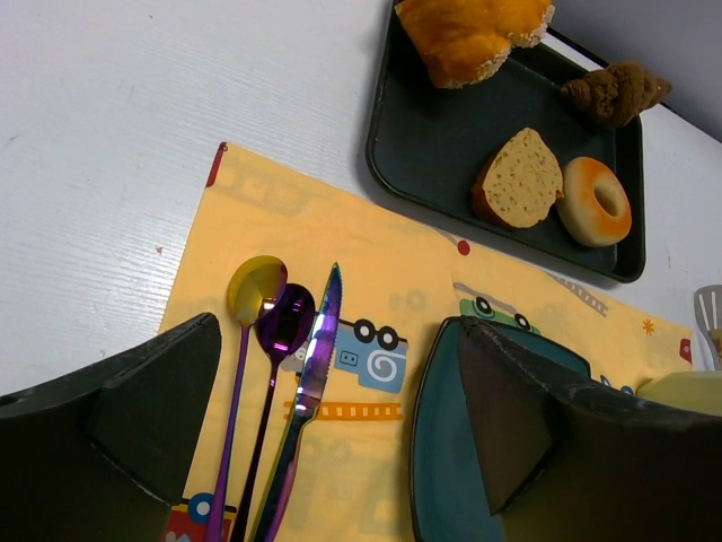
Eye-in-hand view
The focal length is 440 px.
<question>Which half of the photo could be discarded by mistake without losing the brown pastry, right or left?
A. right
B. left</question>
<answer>B</answer>
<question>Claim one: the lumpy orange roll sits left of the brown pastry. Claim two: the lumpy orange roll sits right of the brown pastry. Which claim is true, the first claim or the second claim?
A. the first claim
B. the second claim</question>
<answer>A</answer>
